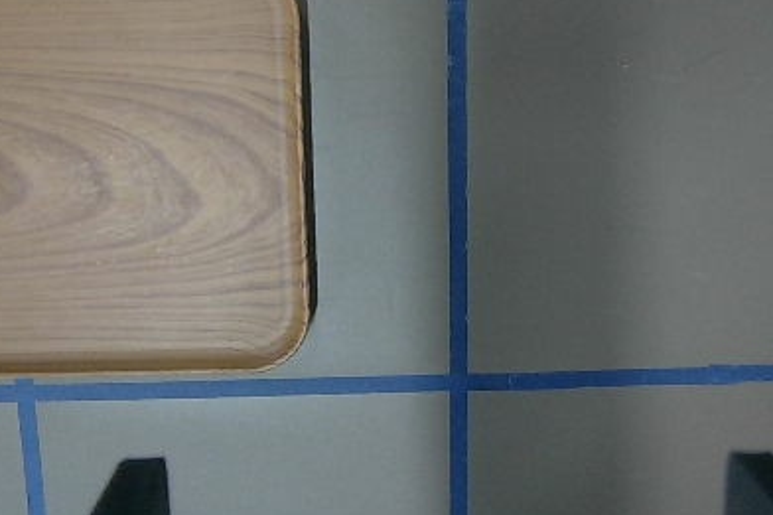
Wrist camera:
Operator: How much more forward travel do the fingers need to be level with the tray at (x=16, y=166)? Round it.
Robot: Approx. 33 centimeters.
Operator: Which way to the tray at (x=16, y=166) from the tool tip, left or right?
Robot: That's left.
